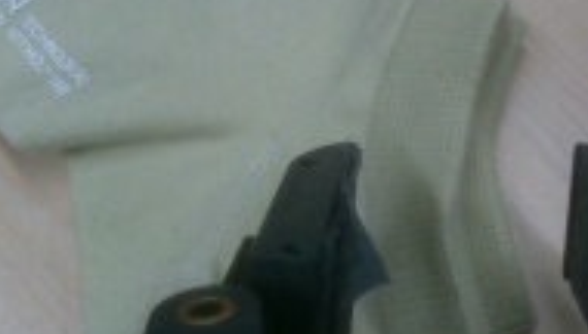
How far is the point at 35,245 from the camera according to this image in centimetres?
14.0

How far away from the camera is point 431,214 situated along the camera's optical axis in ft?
0.326

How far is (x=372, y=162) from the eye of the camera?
11.2 centimetres

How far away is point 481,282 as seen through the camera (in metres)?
0.113

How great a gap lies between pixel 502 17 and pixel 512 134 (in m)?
0.025

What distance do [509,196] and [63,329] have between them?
8.6cm

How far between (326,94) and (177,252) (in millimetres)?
43

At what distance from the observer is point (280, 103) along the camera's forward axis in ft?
0.463

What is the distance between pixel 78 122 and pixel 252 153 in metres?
0.039

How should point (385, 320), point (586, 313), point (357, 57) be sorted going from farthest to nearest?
1. point (357, 57)
2. point (385, 320)
3. point (586, 313)

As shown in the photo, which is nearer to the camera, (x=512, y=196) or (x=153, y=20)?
(x=512, y=196)

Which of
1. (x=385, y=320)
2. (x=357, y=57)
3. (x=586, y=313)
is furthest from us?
(x=357, y=57)

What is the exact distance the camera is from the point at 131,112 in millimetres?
148

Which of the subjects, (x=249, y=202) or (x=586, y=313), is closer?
(x=586, y=313)

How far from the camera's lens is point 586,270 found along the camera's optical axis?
87mm

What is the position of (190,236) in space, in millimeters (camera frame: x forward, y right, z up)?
(134, -19, -13)

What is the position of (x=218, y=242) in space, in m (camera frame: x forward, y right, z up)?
(0.127, -0.013, -0.014)

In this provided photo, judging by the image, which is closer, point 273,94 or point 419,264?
point 419,264

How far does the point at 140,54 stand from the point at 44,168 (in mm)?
31

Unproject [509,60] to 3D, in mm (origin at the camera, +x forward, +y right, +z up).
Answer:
(132, 44, 22)

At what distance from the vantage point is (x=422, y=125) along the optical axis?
0.375 ft

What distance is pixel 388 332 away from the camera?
4.55 inches

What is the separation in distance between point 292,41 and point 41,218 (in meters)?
0.062
